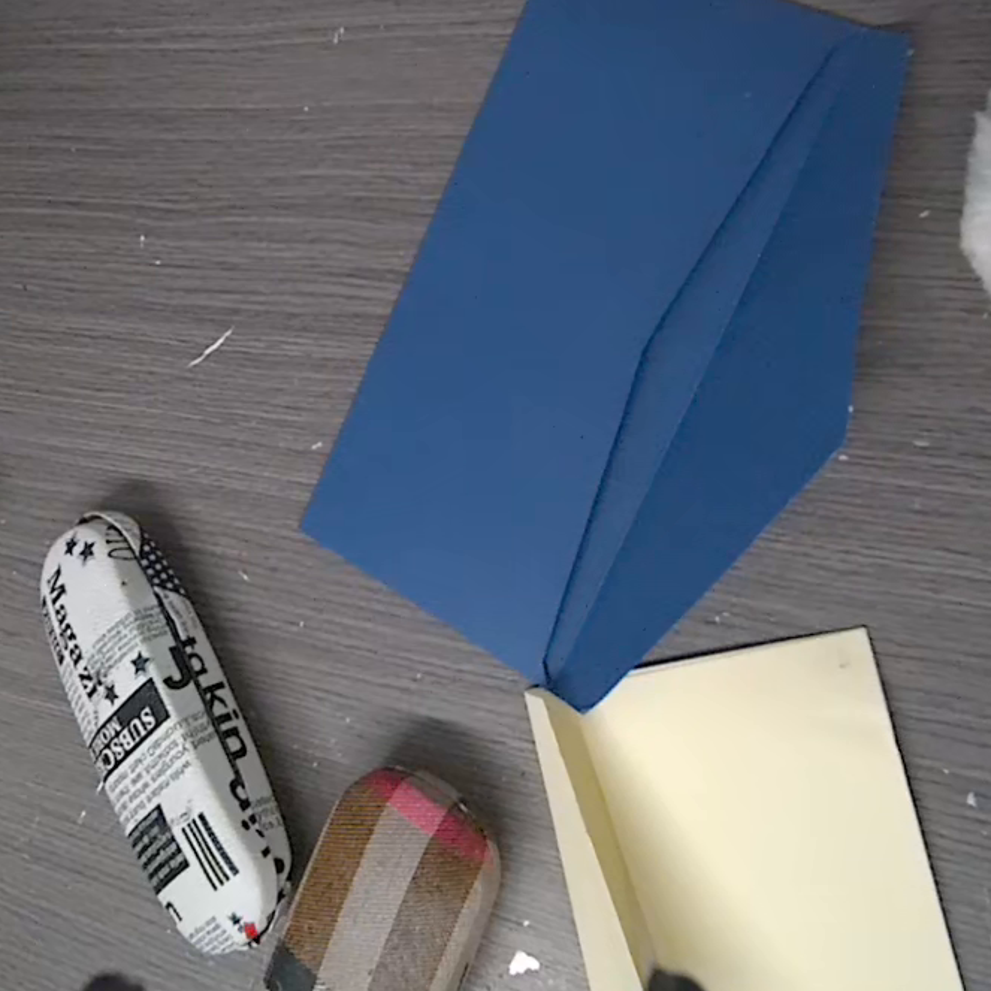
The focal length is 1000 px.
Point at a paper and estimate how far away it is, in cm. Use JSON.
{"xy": [598, 414], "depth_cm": 33.7}
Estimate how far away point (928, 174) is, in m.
0.302
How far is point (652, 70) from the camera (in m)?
0.335
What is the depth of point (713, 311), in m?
0.322
